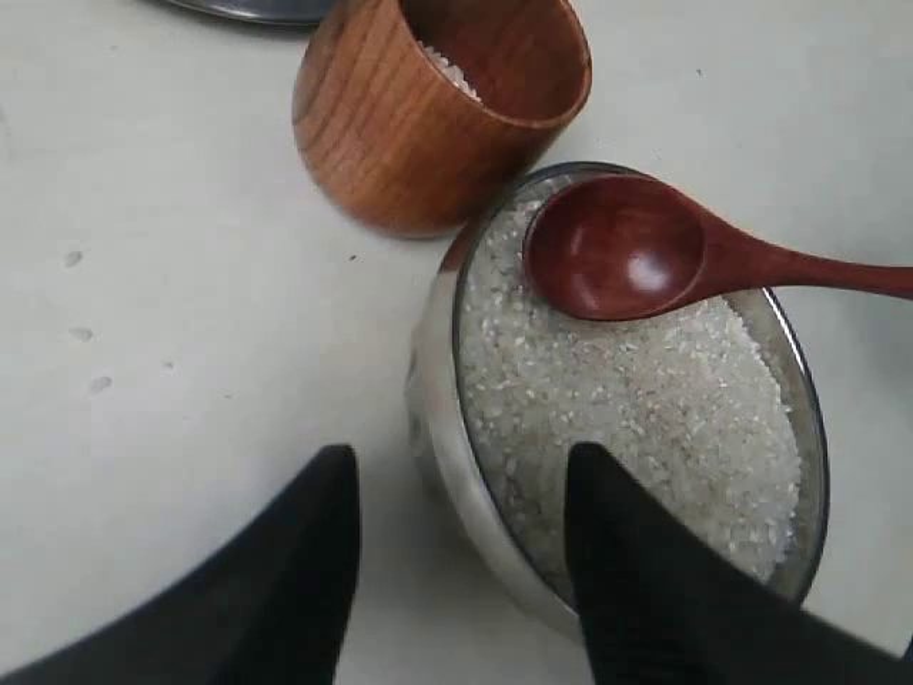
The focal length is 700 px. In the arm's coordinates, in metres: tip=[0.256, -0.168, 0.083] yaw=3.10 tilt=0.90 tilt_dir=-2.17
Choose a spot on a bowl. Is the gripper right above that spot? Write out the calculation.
Bowl: at (414, 156)
Spot straight below the gripper: (275, 530)
Offset right in the picture ≈ 0.010 m
Offset up in the picture ≈ 0.093 m
Picture right, in the arm's axes = (cos(yaw), sin(yaw)) = (cos(3.10), sin(3.10)) = (-0.999, 0.042)
Picture up, in the arm's axes = (-sin(yaw), cos(yaw)) = (-0.042, -0.999)
Move = offset right * picture right + offset up * picture up = 0.010 * (-0.999, 0.042) + 0.093 * (-0.042, -0.999) = (-0.014, -0.092) m
Goal = tip + move = (0.256, -0.168) + (-0.014, -0.092) = (0.242, -0.260) m
Length of the move = sqrt((-0.014)^2 + (-0.092)^2) = 0.093 m
Lined up (within 0.02 m)? 0.093 >= 0.02, so no
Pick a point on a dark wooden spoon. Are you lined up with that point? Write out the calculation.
Dark wooden spoon: at (622, 249)
Spot straight below the gripper: (275, 530)
Offset right in the picture ≈ 0.068 m
Offset up in the picture ≈ 0.074 m
Picture right, in the arm's axes = (cos(yaw), sin(yaw)) = (cos(3.10), sin(3.10)) = (-0.999, 0.042)
Picture up, in the arm's axes = (-sin(yaw), cos(yaw)) = (-0.042, -0.999)
Move = offset right * picture right + offset up * picture up = 0.068 * (-0.999, 0.042) + 0.074 * (-0.042, -0.999) = (-0.071, -0.071) m
Goal = tip + move = (0.256, -0.168) + (-0.071, -0.071) = (0.185, -0.239) m
Length of the move = sqrt((-0.071)^2 + (-0.071)^2) = 0.100 m
Lined up (within 0.02 m)? 0.100 >= 0.02, so no
